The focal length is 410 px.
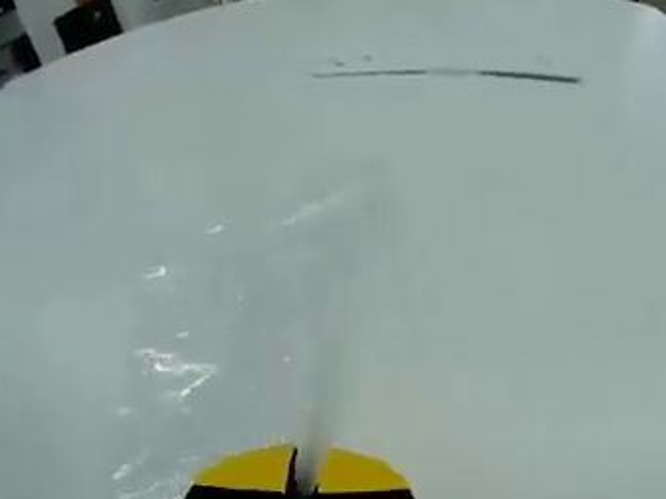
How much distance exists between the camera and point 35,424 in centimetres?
17.0

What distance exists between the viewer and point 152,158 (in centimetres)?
35.0

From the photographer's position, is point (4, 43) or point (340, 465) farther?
point (4, 43)

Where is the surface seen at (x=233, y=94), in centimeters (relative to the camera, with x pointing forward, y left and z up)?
(42.0, 10.7, 17.2)

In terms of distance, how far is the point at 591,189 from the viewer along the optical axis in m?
0.235

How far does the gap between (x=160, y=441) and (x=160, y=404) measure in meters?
0.020

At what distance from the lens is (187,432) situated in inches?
6.53

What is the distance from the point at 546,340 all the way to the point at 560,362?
0.013m

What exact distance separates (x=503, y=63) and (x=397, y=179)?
244 mm

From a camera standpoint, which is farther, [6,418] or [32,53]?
[32,53]

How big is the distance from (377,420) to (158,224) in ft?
0.675

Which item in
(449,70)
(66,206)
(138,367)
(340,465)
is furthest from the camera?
(449,70)

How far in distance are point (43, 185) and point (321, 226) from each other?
336 mm

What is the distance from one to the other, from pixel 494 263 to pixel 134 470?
208mm

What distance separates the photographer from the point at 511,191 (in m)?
0.245

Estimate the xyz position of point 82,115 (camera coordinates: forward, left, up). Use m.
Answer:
(0.501, 0.367, 0.200)

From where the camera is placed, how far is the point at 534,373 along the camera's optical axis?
0.162 meters

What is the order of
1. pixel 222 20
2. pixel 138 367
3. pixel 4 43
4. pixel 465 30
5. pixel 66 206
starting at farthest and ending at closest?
pixel 4 43 → pixel 222 20 → pixel 465 30 → pixel 66 206 → pixel 138 367

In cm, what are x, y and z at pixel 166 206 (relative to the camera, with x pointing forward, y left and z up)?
(29.1, 12.6, 3.2)

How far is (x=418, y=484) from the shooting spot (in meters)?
0.138

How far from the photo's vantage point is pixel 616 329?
16.6 cm

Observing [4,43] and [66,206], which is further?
[4,43]

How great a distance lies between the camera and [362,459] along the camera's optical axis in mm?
97
